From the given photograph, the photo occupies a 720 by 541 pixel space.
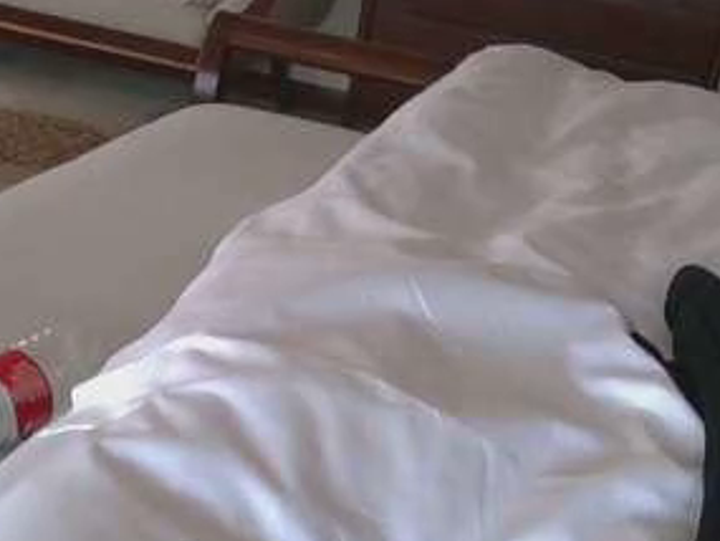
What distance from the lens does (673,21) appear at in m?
3.07

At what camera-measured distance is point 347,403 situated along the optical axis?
1.442 feet

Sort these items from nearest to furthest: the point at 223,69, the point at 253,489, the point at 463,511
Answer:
the point at 253,489, the point at 463,511, the point at 223,69

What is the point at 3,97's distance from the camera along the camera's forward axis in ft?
10.76

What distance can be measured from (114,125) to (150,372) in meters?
2.89

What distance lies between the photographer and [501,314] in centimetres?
55.5

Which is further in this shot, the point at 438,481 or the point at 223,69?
the point at 223,69

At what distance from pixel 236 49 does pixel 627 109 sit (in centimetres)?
78.8

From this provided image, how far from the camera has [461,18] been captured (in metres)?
3.20

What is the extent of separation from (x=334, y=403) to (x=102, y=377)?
0.384 feet

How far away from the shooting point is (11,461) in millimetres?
405

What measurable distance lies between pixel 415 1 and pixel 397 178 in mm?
2507

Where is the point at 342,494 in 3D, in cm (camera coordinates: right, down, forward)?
(-0.7, 9.2, 40.5)

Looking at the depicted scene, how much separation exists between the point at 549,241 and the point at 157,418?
0.45 meters

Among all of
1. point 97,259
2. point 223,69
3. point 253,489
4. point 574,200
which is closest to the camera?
point 253,489

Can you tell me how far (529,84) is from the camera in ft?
4.59

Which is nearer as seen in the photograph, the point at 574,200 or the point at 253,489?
the point at 253,489

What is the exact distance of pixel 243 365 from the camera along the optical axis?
1.473ft

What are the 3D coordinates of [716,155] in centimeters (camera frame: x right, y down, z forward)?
(42.6, -13.6, 120.0)

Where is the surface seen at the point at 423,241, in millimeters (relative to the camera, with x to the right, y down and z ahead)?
(44, -19, 691)

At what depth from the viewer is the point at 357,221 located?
2.327 feet

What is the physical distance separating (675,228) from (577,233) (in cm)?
13.7

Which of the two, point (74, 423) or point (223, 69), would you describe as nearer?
point (74, 423)
